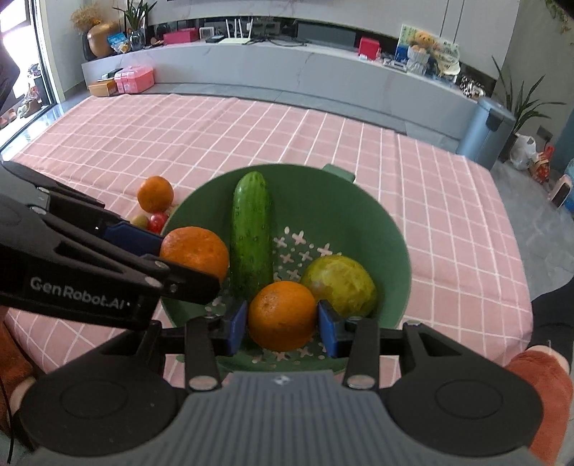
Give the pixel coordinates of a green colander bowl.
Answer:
(359, 201)

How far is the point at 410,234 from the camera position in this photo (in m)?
0.313

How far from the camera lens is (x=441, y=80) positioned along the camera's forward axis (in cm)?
121.1

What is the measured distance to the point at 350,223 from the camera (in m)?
0.256

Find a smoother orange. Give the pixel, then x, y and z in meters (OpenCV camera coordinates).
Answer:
(283, 315), at (0.000, 0.037, 0.131)

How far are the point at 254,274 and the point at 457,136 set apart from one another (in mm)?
1719

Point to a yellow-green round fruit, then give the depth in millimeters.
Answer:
(341, 283), 197 millimeters

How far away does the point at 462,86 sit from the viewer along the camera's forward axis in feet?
3.908

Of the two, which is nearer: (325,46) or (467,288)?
(467,288)

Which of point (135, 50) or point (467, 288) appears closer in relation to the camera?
point (467, 288)

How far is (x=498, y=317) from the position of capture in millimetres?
242

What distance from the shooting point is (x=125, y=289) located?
7.6cm

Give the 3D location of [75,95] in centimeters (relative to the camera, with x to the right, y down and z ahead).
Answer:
(-199.4, -139.9, 169.3)

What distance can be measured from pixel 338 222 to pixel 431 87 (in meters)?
1.486

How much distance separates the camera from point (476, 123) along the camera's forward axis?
3.370 feet

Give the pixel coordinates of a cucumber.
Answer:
(251, 229)

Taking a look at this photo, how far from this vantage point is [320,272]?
0.209 m

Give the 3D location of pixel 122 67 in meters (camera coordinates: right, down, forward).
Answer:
(-1.325, -1.433, 1.553)

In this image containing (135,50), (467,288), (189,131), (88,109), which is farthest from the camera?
(135,50)

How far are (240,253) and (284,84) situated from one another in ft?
5.248

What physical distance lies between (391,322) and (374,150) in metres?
0.344
